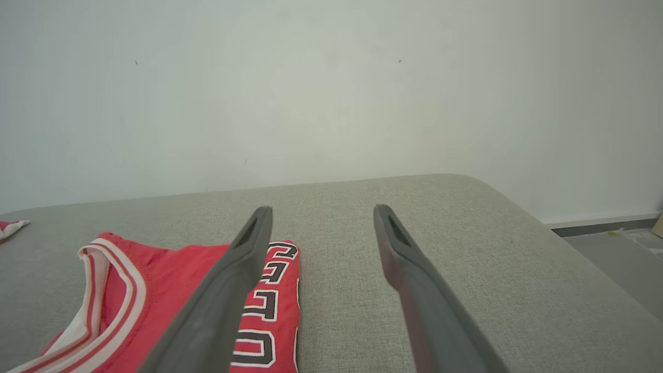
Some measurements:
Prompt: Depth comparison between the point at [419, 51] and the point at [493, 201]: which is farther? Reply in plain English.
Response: Farther: the point at [419, 51]

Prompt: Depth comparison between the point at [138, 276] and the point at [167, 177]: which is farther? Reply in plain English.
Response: Farther: the point at [167, 177]

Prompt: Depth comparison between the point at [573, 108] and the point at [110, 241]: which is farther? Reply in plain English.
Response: Farther: the point at [573, 108]

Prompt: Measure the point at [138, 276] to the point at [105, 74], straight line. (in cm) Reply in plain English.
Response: Somewhere around 57.0cm.

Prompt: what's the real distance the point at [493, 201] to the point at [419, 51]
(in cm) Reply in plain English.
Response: It comes to 36.1cm.

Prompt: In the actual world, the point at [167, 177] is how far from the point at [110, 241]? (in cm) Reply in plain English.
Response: I get 47.2cm.

